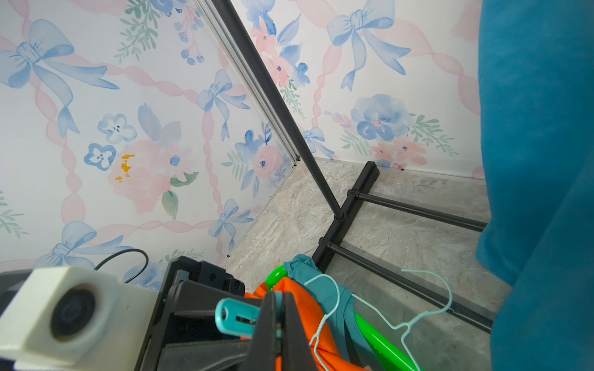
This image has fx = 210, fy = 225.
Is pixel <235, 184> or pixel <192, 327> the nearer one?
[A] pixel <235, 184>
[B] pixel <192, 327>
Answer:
[B]
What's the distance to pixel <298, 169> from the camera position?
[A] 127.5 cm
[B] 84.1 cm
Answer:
[B]
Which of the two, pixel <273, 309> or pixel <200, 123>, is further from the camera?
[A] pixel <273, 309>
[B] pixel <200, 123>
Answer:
[B]
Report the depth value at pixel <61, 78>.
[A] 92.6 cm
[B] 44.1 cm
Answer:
[B]
